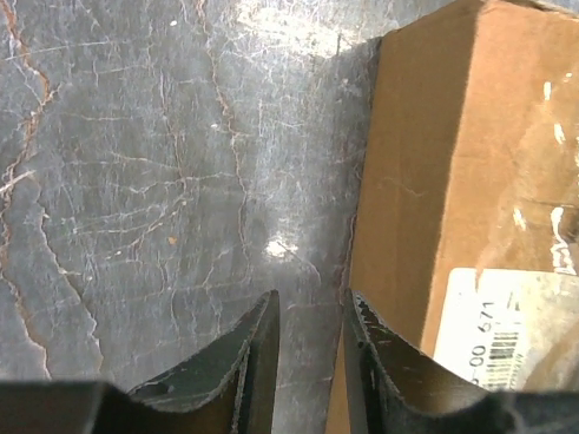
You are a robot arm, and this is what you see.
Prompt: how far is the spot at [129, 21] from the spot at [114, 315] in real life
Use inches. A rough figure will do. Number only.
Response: 4

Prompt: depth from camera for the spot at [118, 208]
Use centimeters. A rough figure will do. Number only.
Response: 18

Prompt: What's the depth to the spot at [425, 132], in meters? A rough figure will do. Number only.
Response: 0.15

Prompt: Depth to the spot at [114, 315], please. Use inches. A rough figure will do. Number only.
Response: 8

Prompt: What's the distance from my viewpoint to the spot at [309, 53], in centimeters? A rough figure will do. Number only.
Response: 19

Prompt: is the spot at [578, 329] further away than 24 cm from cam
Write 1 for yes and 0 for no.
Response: 0

